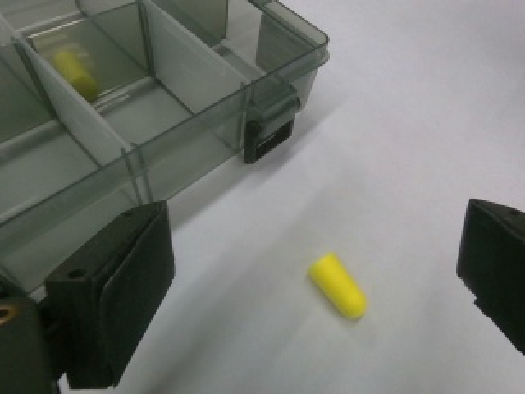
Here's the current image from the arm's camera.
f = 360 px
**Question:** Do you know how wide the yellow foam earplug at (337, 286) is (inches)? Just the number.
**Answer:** 0.5

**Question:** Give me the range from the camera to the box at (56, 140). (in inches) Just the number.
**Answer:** 5.9

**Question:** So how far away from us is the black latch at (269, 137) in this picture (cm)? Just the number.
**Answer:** 15.1

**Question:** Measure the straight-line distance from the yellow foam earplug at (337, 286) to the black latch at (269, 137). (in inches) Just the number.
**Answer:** 2.6

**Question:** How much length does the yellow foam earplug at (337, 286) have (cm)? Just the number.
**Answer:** 2.6

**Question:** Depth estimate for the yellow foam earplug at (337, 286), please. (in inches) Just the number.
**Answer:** 5.1

